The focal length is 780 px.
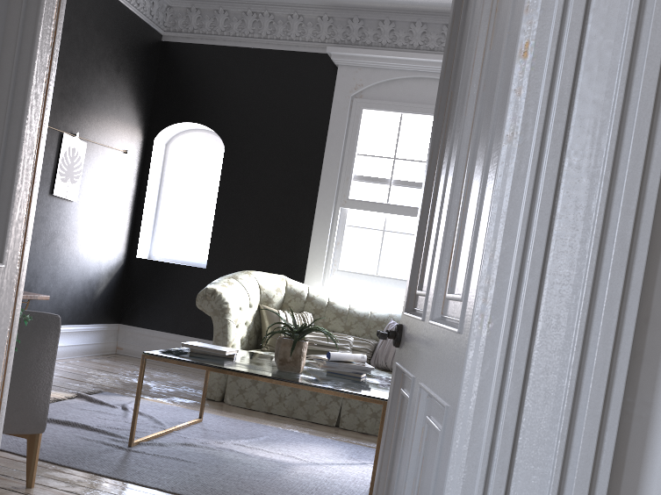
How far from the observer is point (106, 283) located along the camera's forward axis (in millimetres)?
8085

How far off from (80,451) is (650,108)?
3.92m

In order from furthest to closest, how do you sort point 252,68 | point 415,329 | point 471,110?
1. point 252,68
2. point 415,329
3. point 471,110

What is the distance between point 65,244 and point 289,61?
2984mm

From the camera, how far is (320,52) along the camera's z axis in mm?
8194

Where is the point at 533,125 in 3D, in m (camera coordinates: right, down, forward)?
(0.22, -0.13, 0.86)

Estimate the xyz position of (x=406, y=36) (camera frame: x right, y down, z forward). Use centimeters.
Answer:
(75, -210, 796)

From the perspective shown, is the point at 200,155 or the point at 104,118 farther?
the point at 200,155

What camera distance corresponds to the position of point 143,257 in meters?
8.63

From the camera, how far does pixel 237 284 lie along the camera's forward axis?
22.5 ft

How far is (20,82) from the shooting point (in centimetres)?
171

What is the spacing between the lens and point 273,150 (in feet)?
27.0

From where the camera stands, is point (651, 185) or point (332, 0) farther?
point (332, 0)

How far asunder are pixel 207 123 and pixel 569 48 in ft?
25.6

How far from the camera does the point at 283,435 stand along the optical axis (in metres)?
5.44

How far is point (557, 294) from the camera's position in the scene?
32.9 inches

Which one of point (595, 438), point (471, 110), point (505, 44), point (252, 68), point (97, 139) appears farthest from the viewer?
point (252, 68)

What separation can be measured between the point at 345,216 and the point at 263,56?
1.94 metres

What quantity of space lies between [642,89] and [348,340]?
6112 millimetres

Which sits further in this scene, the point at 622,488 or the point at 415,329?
the point at 415,329

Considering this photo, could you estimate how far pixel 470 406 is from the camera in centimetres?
85

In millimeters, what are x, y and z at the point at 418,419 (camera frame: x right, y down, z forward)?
(229, 447, 2016)

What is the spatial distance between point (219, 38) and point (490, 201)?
7.30m
